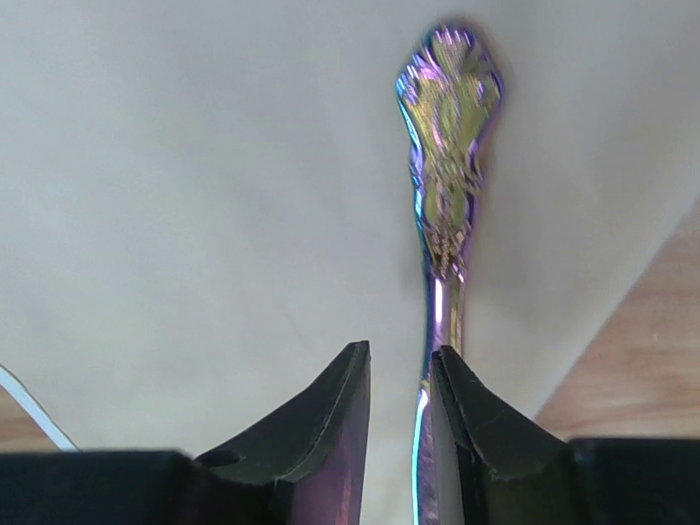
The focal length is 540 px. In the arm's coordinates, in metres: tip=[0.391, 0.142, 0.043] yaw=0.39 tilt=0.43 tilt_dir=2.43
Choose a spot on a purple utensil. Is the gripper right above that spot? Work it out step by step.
Purple utensil: pixel (448, 147)
Where the gripper would land: (416, 306)
Error right in the picture ≈ 0.009 m
Error up in the picture ≈ 0.053 m
Picture right, in the arm's axes = (cos(yaw), sin(yaw)) = (cos(0.39), sin(0.39)) = (0.925, 0.380)
Picture up, in the arm's axes = (-sin(yaw), cos(yaw)) = (-0.380, 0.925)
Move = error right * picture right + error up * picture up = 0.009 * (0.925, 0.380) + 0.053 * (-0.380, 0.925) = (-0.012, 0.052) m
New position = tip + move = (0.391, 0.142) + (-0.012, 0.052) = (0.379, 0.194) m
Distance to move = sqrt((-0.012)^2 + 0.052^2) = 0.053 m
Lined up (within 0.02 m)? 0.053 >= 0.02, so no
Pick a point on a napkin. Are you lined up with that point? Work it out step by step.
Napkin: pixel (122, 184)
Where the gripper would land: (416, 306)
Error right in the picture ≈ -0.096 m
Error up in the picture ≈ 0.036 m
Picture right, in the arm's axes = (cos(yaw), sin(yaw)) = (cos(0.39), sin(0.39)) = (0.925, 0.380)
Picture up, in the arm's axes = (-sin(yaw), cos(yaw)) = (-0.380, 0.925)
Move = error right * picture right + error up * picture up = -0.096 * (0.925, 0.380) + 0.036 * (-0.380, 0.925) = (-0.102, -0.003) m
New position = tip + move = (0.391, 0.142) + (-0.102, -0.003) = (0.289, 0.139) m
Distance to move = sqrt((-0.102)^2 + (-0.003)^2) = 0.102 m
Lined up (within 0.02 m)? 0.102 >= 0.02, so no
